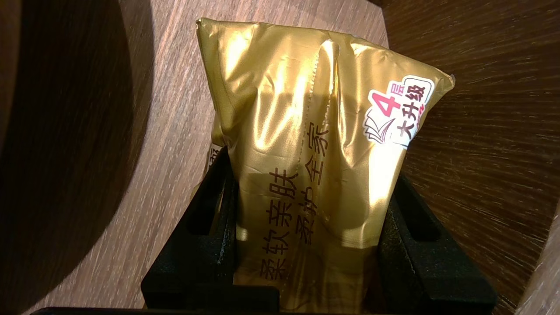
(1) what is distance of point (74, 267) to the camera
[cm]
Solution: Its depth is about 16.2 cm.
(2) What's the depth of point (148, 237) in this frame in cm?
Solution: Roughly 16.3 cm.
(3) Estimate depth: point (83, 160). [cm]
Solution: I'd estimate 15.4 cm.
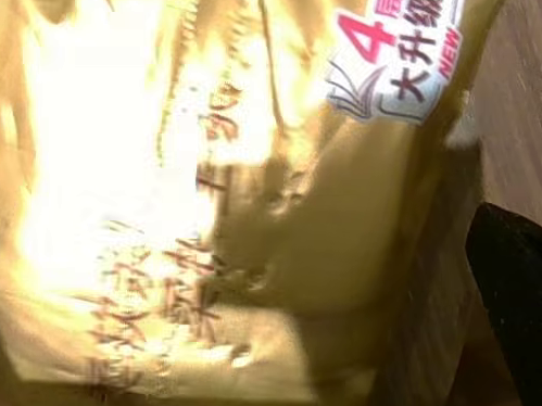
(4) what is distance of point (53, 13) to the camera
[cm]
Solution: Its depth is about 11.9 cm.
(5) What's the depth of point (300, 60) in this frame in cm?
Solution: Roughly 12.2 cm.
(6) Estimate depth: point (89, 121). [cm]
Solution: I'd estimate 12.1 cm.
